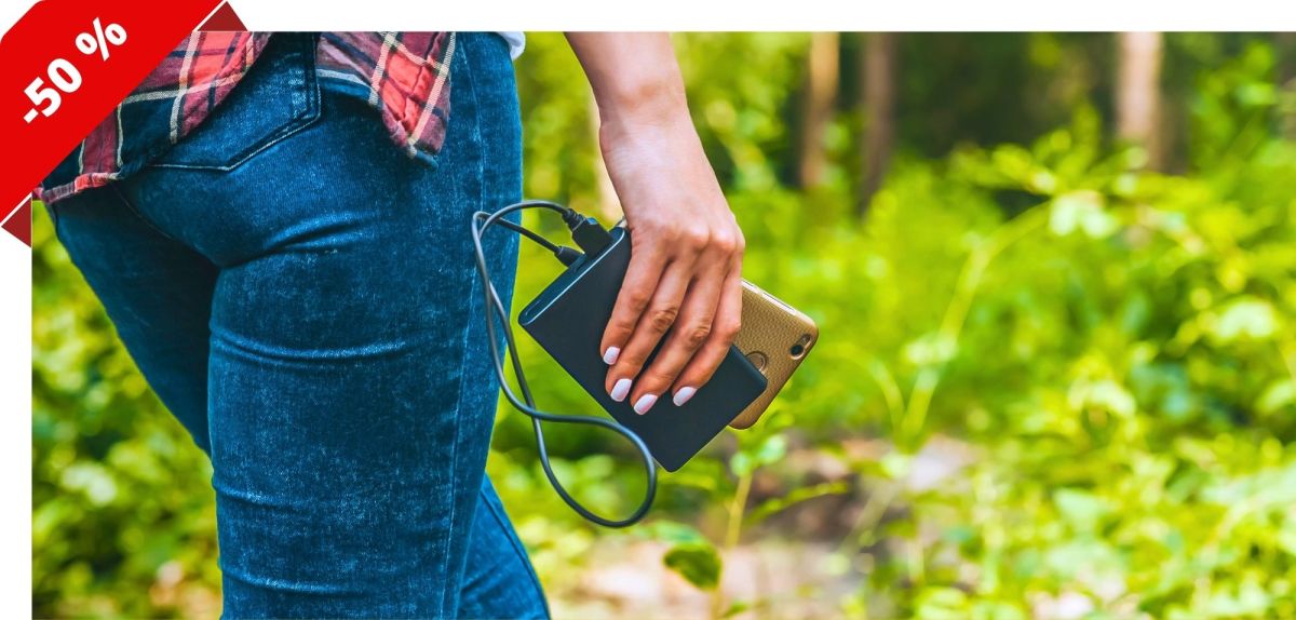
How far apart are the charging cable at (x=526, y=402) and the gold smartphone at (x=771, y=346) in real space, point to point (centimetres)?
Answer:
13.6cm
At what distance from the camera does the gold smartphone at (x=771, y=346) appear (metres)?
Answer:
0.880m
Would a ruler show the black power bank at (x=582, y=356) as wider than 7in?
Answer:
nope
